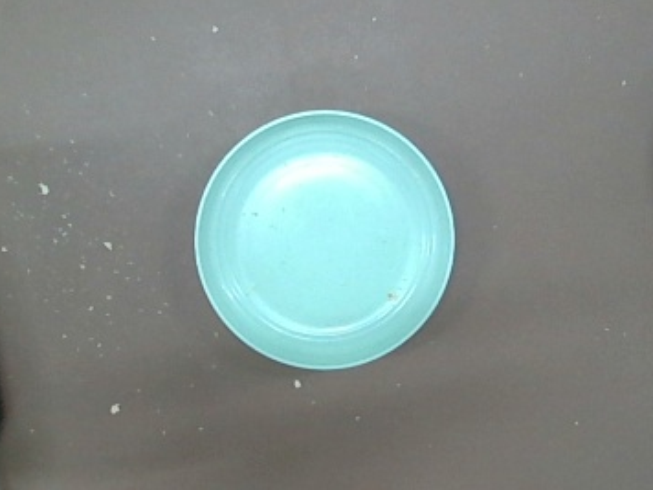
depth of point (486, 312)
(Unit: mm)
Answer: 574
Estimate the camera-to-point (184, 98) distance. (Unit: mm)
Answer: 552
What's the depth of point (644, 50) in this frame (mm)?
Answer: 559
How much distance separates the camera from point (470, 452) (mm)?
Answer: 585
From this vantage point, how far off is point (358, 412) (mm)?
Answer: 579
